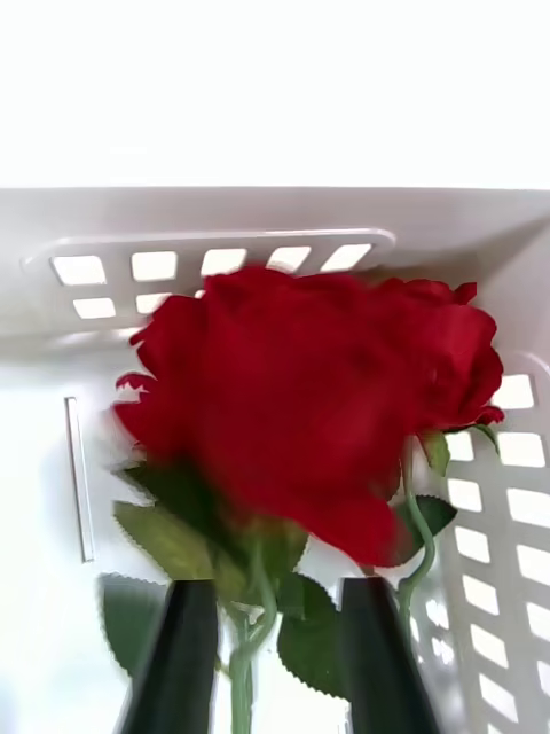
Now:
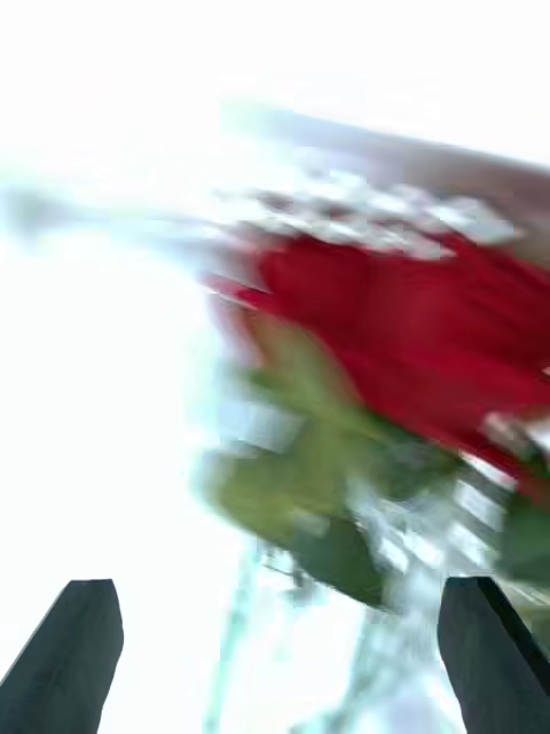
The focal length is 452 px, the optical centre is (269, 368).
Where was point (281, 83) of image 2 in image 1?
[116, 177]
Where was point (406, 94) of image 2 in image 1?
[241, 157]
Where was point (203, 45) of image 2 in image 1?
[34, 164]
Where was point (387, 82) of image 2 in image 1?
[220, 151]
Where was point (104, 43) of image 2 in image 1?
out of view
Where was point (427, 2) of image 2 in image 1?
[238, 81]
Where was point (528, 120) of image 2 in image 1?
[364, 151]
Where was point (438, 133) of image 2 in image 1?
[282, 182]
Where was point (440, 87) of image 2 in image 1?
[272, 144]
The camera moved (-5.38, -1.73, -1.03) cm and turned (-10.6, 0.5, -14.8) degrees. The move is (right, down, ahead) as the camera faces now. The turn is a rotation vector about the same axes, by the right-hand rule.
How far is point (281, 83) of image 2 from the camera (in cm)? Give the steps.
In image 1: (116, 177)
Lens distortion: small
With the camera's turn undone = (116, 177) rotated by (10.6, -0.5, 14.8) degrees = (166, 30)
Disparity in x = 166 − 281 = -115 px
Pixels from centre = 166 − 269 = -103 px
Depth = (focal length × move right − pixels from centre × move ahead) / disparity = (452 × (-5.38) − (-103) × (-1.03)) / (-115) = (-2431.76 − 106.09) / (-115) = -2537.85 / (-115) = 22.1 cm
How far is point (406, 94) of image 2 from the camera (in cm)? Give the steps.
In image 1: (241, 157)
Lens distortion: small
With the camera's turn undone = (241, 157) rotated by (10.6, -0.5, 14.8) degrees = (306, 44)
Disparity in x = 306 − 406 = -100 px
Pixels from centre = 306 − 269 = 37 px
Depth = (focal length × move right − pixels from centre × move ahead) / disparity = (452 × (-5.38) − 37 × (-1.03)) / (-100) = (-2431.76 − (-38.11)) / (-100) = -2393.65 / (-100) = 23.9 cm
